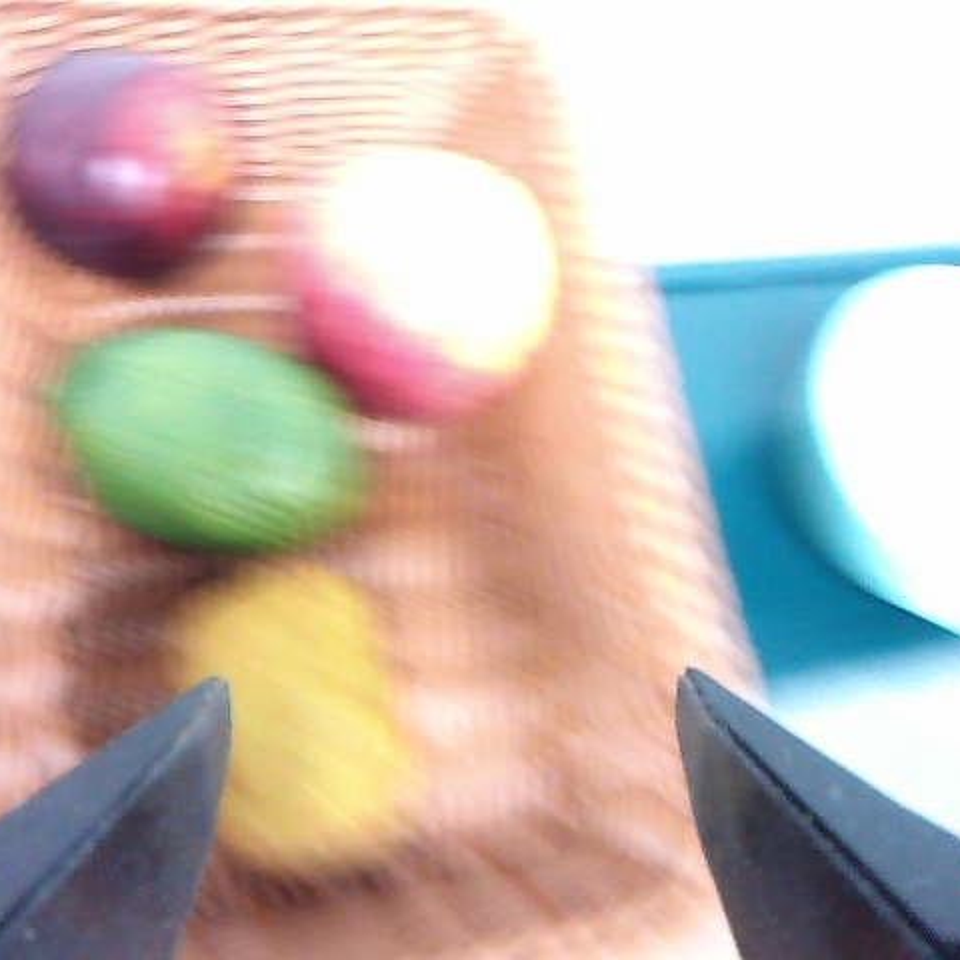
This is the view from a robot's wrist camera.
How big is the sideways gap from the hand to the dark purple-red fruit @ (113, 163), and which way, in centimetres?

Roughly 9.2 cm to the left for the dark purple-red fruit @ (113, 163).

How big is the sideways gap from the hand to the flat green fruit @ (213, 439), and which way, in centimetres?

Roughly 6.1 cm to the left for the flat green fruit @ (213, 439).

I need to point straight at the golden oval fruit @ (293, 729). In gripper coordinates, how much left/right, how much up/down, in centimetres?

Aligning the claw with the golden oval fruit @ (293, 729) in the gripper frame takes 3.9 cm to the left and 5.6 cm down.

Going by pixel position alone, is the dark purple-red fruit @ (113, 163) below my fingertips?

No.

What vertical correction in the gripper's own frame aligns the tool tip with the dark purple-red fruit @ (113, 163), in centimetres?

The TCP, moving up or down in gripper coordinates to center on the dark purple-red fruit @ (113, 163), needs to go 6.5 cm up.

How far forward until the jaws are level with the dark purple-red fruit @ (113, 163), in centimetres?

I'd say 15.1 cm.

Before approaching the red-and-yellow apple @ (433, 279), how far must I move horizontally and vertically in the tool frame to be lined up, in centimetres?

To line the gripper up with the red-and-yellow apple @ (433, 279) in its own frame, it should move 0.7 cm to the left and 3.8 cm up.

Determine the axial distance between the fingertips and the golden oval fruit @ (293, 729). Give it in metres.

Around 0.071 m to go.

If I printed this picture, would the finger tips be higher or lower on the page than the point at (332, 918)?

In the picture, the finger tips appear higher than the point at (332, 918).

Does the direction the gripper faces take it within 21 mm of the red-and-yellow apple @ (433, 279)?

No.

